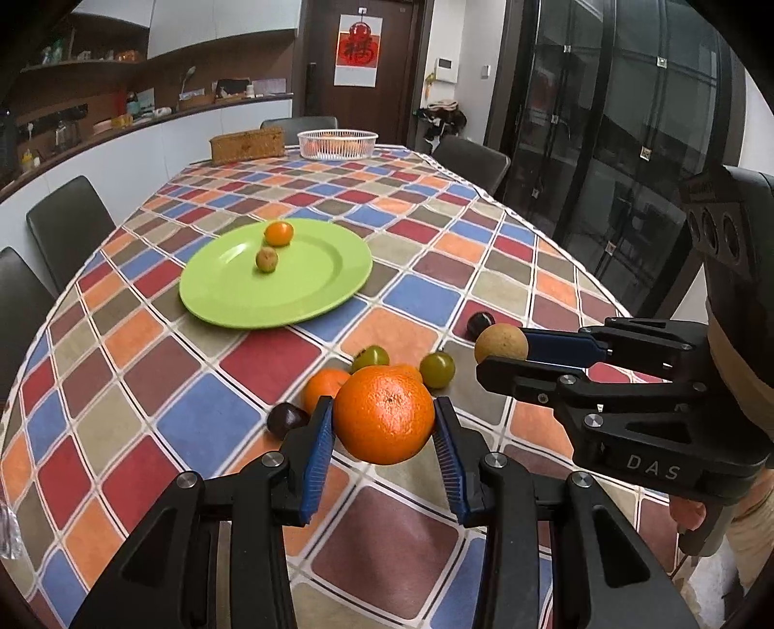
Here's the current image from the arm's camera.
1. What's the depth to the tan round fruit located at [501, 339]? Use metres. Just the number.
0.144
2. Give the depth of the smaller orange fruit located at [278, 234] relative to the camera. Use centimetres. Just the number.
34.2
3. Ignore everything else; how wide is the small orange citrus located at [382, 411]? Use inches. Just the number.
1.5
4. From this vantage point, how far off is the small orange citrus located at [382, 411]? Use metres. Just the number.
0.103
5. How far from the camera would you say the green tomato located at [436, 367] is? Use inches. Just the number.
8.5
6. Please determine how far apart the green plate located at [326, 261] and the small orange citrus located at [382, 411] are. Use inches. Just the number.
10.5
